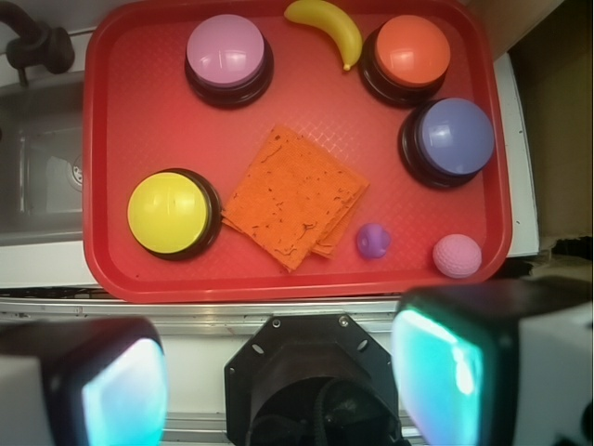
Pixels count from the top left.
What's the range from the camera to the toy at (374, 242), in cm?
26.9

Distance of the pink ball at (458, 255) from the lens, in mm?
260

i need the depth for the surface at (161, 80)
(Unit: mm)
295

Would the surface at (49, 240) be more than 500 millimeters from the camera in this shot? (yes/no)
No.

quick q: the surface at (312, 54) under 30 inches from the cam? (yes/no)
Yes.

